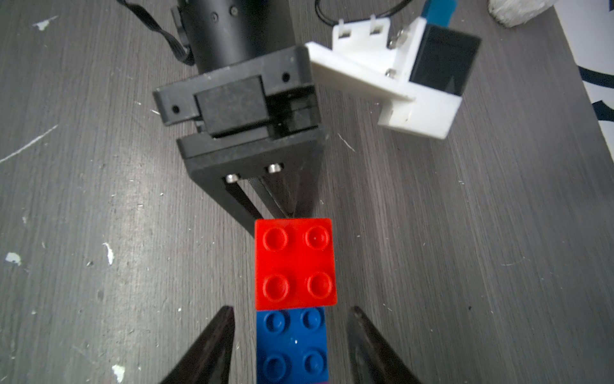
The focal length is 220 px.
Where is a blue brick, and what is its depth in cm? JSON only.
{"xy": [291, 331], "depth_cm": 9.2}
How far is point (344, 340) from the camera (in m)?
0.169
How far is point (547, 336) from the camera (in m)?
0.193
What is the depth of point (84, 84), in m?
0.188
